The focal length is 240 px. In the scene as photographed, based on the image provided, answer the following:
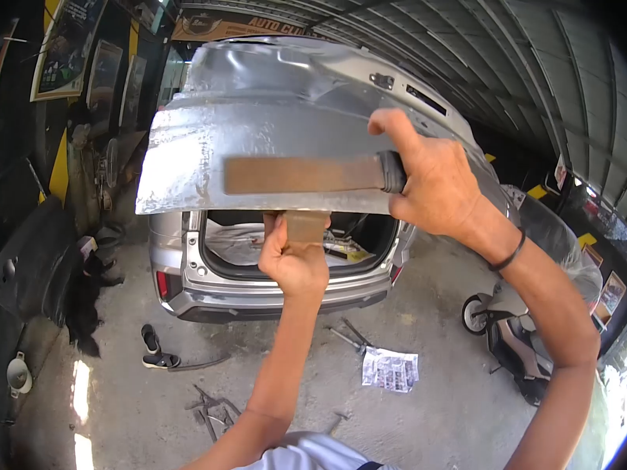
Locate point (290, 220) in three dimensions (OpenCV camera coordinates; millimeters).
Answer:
(-27, -16, 282)

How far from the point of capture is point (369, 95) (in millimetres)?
539

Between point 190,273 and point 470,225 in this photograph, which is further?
point 190,273

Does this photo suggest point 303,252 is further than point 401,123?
Yes

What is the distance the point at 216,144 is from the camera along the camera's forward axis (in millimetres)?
244

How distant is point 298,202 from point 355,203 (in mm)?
73

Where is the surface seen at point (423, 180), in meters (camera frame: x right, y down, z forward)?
(0.082, -0.042, 0.164)

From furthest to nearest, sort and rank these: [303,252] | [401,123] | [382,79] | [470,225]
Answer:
1. [382,79]
2. [303,252]
3. [470,225]
4. [401,123]

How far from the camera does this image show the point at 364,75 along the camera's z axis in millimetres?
486

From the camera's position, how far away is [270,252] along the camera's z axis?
0.863 ft

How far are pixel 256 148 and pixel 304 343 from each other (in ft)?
0.82

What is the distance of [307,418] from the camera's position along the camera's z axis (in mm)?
1183

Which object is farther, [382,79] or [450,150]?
[382,79]

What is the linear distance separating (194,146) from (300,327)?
252 mm

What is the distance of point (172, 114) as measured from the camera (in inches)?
9.13

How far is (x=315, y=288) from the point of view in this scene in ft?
0.93

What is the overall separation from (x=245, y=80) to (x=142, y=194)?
0.28m

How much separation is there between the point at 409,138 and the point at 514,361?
3.24m

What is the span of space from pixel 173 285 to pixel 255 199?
38.34 inches

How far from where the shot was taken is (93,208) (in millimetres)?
1806

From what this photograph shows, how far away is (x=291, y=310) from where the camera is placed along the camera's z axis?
0.28 metres

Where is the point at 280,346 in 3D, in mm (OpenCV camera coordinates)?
(-42, 143, 286)

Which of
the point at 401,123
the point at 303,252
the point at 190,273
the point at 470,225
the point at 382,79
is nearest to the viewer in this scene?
the point at 401,123
